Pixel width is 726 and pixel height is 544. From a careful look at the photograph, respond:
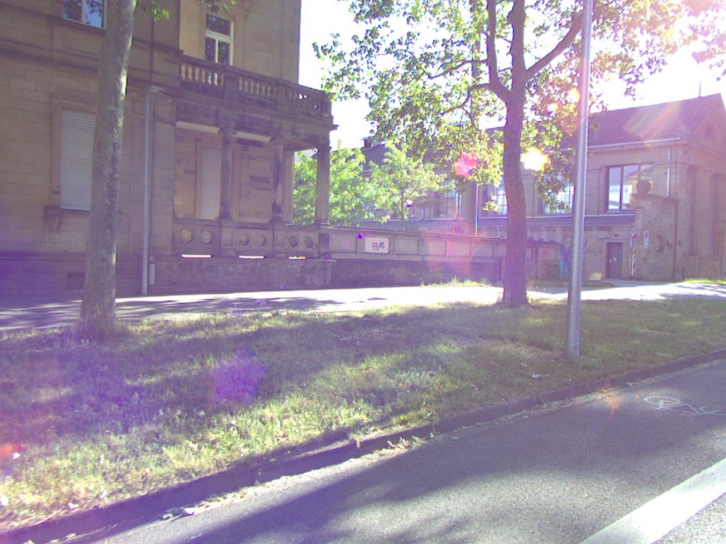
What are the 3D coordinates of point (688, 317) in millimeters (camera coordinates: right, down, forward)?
(7043, 951, 14471)

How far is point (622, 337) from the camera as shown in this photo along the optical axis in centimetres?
1053

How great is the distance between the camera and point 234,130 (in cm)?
1787

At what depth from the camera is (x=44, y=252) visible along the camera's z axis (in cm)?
1228

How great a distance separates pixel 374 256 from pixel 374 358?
12.4 meters

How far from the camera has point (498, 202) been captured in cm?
2043

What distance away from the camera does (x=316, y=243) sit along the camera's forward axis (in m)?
17.9

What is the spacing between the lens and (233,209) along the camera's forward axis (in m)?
18.0

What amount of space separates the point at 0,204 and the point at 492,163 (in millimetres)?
13062

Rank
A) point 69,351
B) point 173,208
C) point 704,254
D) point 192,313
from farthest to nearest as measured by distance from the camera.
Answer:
1. point 704,254
2. point 173,208
3. point 192,313
4. point 69,351

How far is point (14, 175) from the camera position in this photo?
11.9 metres

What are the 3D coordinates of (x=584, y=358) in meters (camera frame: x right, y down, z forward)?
(2.83, 1.08, 8.43)

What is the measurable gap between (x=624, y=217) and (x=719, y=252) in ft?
34.6

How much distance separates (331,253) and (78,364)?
12.2 meters

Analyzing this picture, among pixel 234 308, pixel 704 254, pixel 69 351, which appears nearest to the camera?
pixel 69 351

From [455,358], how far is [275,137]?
10612 mm

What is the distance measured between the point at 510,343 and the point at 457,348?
1166mm

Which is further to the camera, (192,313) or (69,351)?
(192,313)

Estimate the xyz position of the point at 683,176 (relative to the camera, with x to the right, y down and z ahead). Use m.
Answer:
(18.23, -5.28, 37.85)

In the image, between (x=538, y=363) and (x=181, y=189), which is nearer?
(x=538, y=363)

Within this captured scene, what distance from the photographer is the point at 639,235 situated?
35.2m

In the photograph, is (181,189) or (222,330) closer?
(222,330)

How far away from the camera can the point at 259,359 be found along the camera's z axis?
22.9 feet
